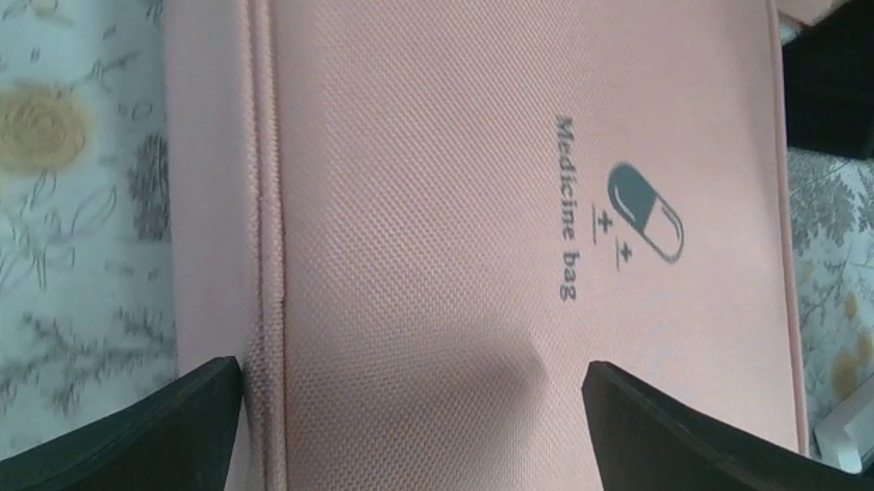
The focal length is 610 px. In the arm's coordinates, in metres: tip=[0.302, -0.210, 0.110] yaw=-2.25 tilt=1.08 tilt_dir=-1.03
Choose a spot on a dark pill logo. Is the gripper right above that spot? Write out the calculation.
Dark pill logo: pixel (639, 204)
Spot straight below the gripper: (416, 371)
Offset right in the image ≈ 0.080 m
Offset up in the image ≈ 0.052 m
Image right, in the arm's axes = (cos(yaw), sin(yaw)) = (cos(-2.25), sin(-2.25)) = (-0.628, -0.778)
Image up, in the arm's axes = (-sin(yaw), cos(yaw)) = (0.778, -0.628)
Move = offset right × image right + offset up × image up = 0.080 × (-0.628, -0.778) + 0.052 × (0.778, -0.628) = (-0.010, -0.095) m
New position = tip + move = (0.302, -0.210) + (-0.010, -0.095) = (0.292, -0.305) m
Length of the move = √((-0.010)² + (-0.095)²) = 0.096 m
Lined up (within 0.02 m)? 0.096 ≥ 0.02, so no
